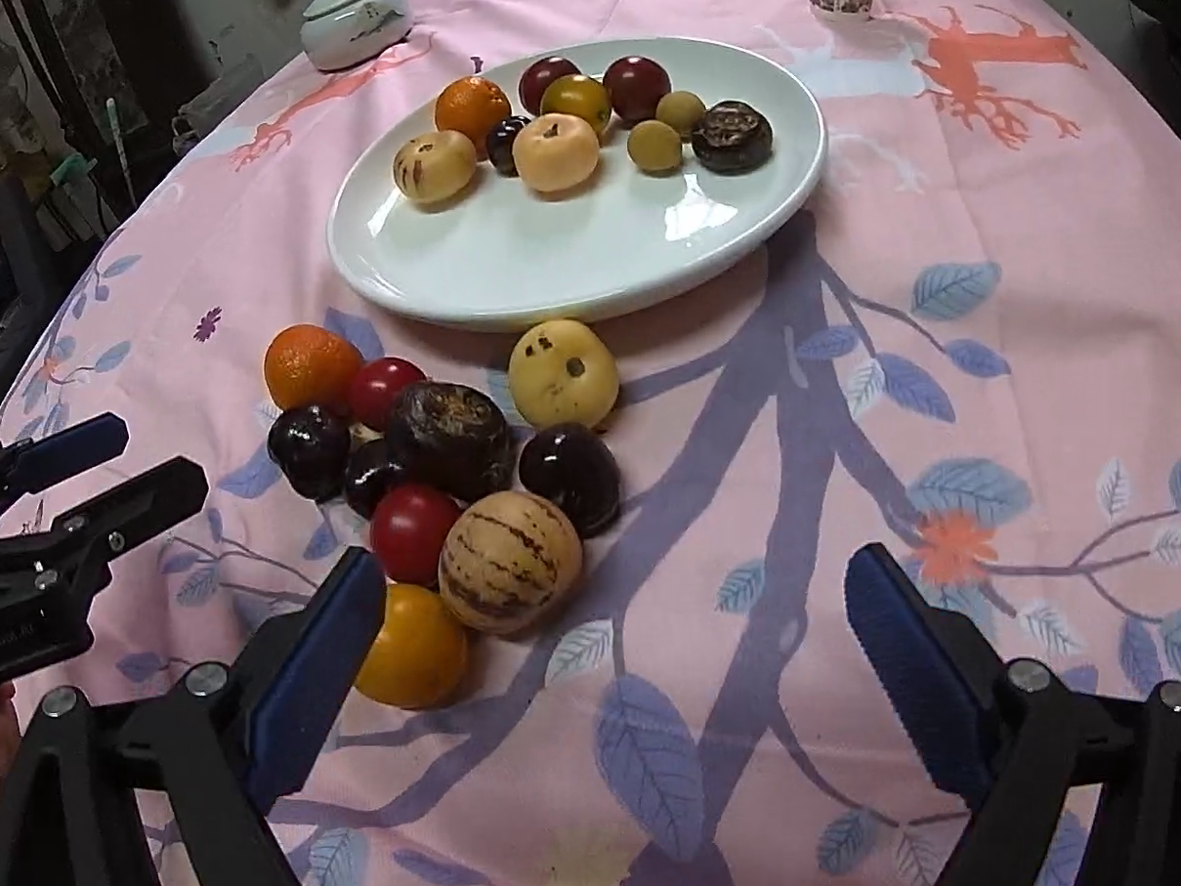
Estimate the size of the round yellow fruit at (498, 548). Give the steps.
True span: about 3.5 cm
Opposite edges: (470, 508), (544, 614)
Apparent span = sqrt((544 - 470)^2 + (614 - 508)^2) = 129 px
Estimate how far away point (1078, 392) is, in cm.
17.6
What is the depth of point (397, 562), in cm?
17.2
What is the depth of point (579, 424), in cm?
19.0
